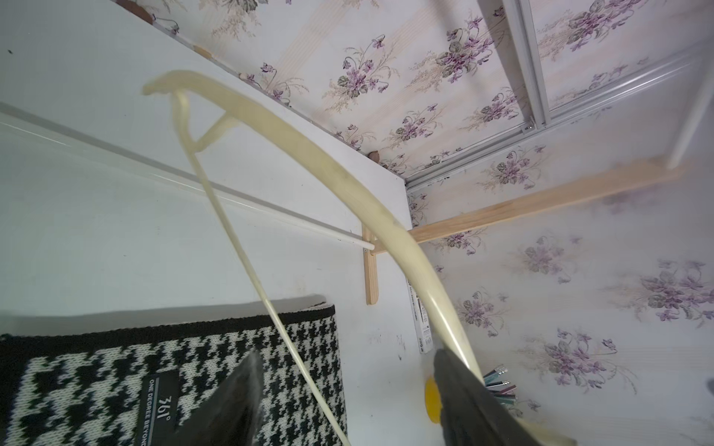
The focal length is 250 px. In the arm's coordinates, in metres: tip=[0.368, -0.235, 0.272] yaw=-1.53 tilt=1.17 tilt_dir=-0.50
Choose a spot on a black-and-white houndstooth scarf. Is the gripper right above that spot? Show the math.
Black-and-white houndstooth scarf: at (70, 387)
Spot straight below the gripper: (156, 352)
Gap right in the image ~ -0.049 m
Gap up in the image ~ -0.022 m
Image right, in the arm's axes = (cos(yaw), sin(yaw)) = (cos(-1.53), sin(-1.53)) = (0.041, -0.999)
Image up, in the arm's axes = (-sin(yaw), cos(yaw)) = (0.999, 0.041)
Move = gap right * image right + gap up * image up = -0.049 * (0.041, -0.999) + (-0.022) * (0.999, 0.041) = (-0.024, 0.048) m
Target = tip + move = (0.368, -0.235) + (-0.024, 0.048) = (0.344, -0.187) m
Length of the move = sqrt((-0.024)**2 + 0.048**2) = 0.054 m
Lined up (within 0.02 m)? 0.054 >= 0.02, so no
